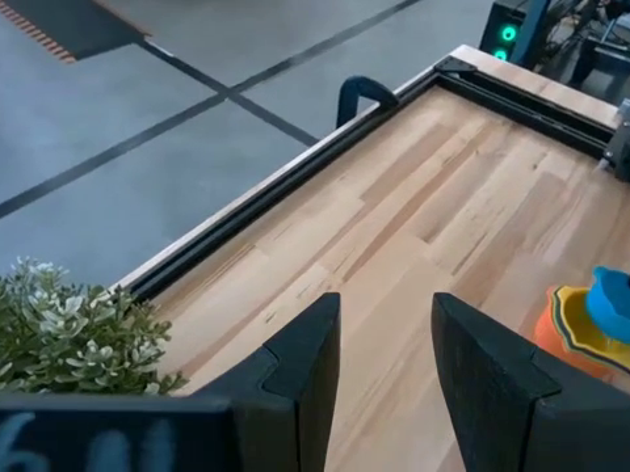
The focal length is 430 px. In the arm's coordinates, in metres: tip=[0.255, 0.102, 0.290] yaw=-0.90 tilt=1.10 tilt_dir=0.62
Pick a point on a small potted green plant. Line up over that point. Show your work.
Small potted green plant: at (37, 327)
Spot straight below the gripper: below the picture
Gap right in the picture ≈ -0.152 m
Gap up in the picture ≈ 0.044 m
Picture right, in the arm's axes = (cos(yaw), sin(yaw)) = (cos(-0.90), sin(-0.90)) = (0.622, -0.783)
Picture up, in the arm's axes = (-sin(yaw), cos(yaw)) = (0.783, 0.622)
Move = gap right · picture right + gap up · picture up = -0.152 · (0.622, -0.783) + 0.044 · (0.783, 0.622) = (-0.060, 0.146) m
Goal = tip + move = (0.255, 0.102) + (-0.060, 0.146) = (0.195, 0.248) m
Length of the move = √((-0.060)² + 0.146²) = 0.158 m
Lined up to begin with (within 0.02 m)? 0.158 ≥ 0.02, so no
